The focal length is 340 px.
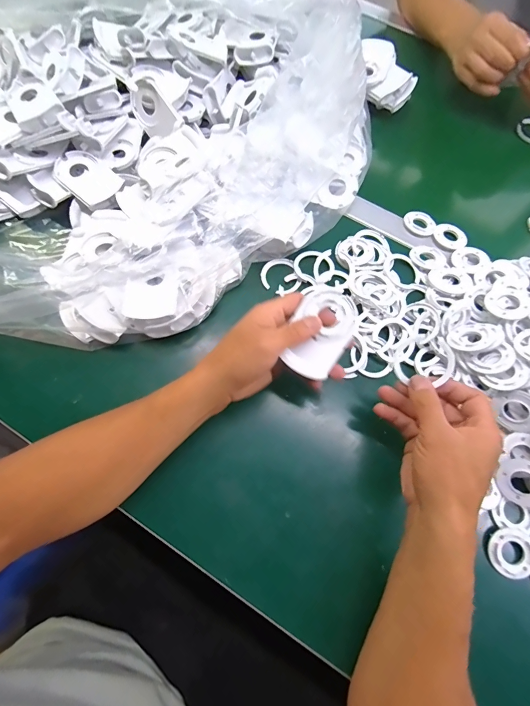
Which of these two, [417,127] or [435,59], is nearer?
[435,59]

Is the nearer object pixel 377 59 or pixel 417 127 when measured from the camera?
pixel 377 59

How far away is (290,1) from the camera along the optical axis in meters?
0.461

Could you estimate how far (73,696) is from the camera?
0.919ft

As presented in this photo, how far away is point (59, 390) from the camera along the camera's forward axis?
0.361 meters

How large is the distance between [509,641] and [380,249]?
422 millimetres

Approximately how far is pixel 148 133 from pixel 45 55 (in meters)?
0.215

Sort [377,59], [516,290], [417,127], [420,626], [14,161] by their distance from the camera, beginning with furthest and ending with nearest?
[417,127]
[377,59]
[14,161]
[516,290]
[420,626]

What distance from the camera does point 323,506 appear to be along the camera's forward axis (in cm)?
33.6

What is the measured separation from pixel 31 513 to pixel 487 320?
0.486 metres

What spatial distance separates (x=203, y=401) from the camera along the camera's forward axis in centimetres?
30.8

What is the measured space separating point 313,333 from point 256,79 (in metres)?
0.407

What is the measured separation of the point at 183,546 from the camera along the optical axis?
319mm

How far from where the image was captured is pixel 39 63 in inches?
19.41

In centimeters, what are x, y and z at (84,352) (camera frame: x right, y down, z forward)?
(-20.4, 0.0, 38.1)

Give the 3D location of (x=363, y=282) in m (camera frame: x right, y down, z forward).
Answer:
(0.120, -0.086, 0.409)

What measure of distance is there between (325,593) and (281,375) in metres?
0.208

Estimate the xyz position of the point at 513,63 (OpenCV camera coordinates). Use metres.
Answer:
(0.340, -0.396, 0.460)

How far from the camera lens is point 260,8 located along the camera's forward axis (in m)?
0.471

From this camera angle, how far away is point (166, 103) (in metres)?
0.439

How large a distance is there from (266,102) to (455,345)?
1.304 ft

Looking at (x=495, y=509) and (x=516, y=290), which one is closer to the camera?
(x=495, y=509)

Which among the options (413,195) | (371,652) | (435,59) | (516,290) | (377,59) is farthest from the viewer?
(413,195)
